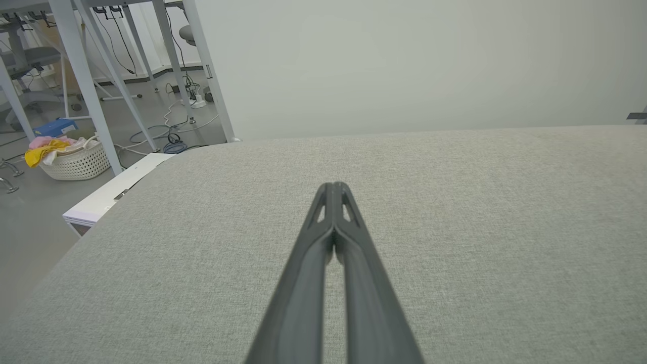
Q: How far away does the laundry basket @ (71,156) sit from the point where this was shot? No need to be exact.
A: Approx. 1.05 metres.
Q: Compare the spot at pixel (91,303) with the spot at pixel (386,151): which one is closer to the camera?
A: The spot at pixel (91,303).
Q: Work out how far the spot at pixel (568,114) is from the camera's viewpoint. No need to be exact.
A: Approx. 0.65 metres.
